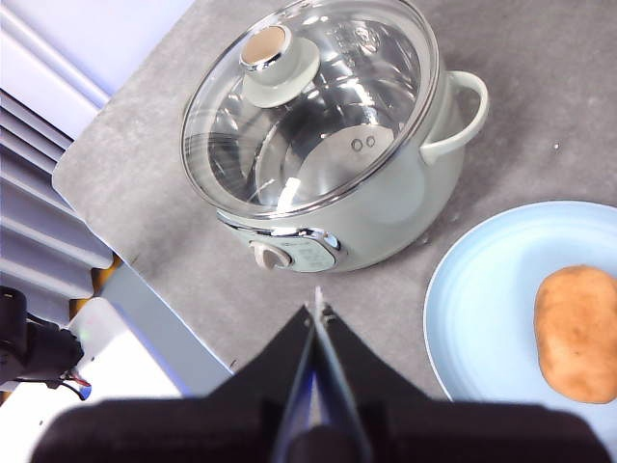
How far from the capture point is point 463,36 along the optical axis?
507mm

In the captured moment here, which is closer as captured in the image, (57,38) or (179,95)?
(179,95)

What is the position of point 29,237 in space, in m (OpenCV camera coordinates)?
(-0.982, 0.027, 1.496)

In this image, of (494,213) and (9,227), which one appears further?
(9,227)

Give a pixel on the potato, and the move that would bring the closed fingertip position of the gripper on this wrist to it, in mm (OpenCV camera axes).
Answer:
(576, 334), offset (169, 42, 150)

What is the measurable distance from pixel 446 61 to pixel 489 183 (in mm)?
174

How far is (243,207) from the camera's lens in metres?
0.359

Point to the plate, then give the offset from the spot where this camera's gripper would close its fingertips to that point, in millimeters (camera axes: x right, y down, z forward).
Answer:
(481,317), offset (137, 47, 227)

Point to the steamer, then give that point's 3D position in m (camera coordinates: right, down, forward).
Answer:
[385, 207], at (0.054, -0.017, 0.340)

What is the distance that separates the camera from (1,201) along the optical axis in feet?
4.555

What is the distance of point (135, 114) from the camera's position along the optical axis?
2.400ft

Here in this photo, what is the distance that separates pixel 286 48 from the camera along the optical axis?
32.5 cm

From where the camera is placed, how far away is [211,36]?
74.1 cm

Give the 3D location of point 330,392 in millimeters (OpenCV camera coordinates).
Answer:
(3, 37, 98)

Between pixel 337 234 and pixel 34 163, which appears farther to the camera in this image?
pixel 34 163

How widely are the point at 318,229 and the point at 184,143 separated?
16.4cm

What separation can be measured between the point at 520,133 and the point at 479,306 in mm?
179

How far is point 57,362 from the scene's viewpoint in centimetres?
55.0

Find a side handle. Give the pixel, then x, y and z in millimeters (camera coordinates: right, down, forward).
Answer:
(483, 104), at (119, -89, 311)

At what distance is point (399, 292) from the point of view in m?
0.406

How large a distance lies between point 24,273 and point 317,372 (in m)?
1.701
